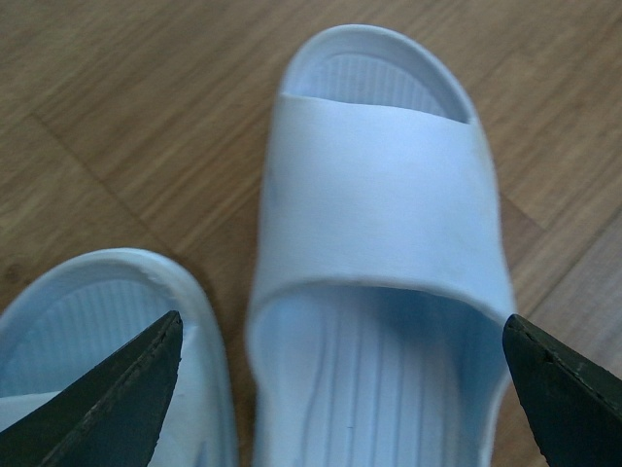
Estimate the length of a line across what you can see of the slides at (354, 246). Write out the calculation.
Actual span ≈ 7.9 cm
Endpoints: (259, 246), (501, 246)
Span in pixels = 501 − 259 = 242 px
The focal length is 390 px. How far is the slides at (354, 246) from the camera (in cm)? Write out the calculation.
Depth = focal length × actual span ÷ span in pixels = 390 × 7.9 ÷ 242 = 12.7 cm
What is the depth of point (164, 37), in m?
0.189
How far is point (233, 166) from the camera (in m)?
0.175
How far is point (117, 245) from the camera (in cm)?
16.6
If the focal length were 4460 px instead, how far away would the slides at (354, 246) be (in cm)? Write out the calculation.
Depth = focal length × actual span ÷ span in pixels = 4460 × 7.9 ÷ 242 = 145.6 cm
